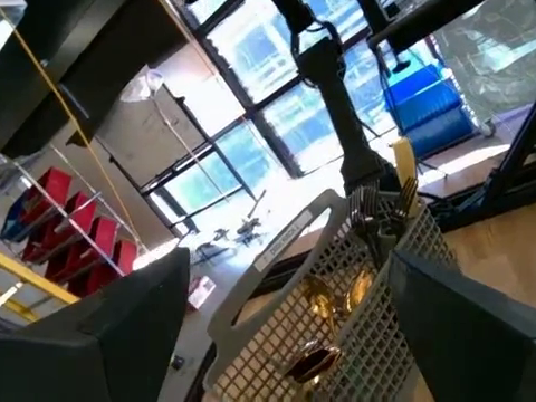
Gripper-to-basket at pixel (258,344) alignment offset, please.
a. 1.0 centimetres to the left, 22.1 centimetres down
b. 1.0 centimetres to the left, 22.1 centimetres up

a

Give the along-axis distance from the fingertip plane to the basket at pixel (258,344).
a. 230.4 centimetres
b. 22.0 centimetres
c. 105.3 centimetres
d. 48.1 centimetres

b

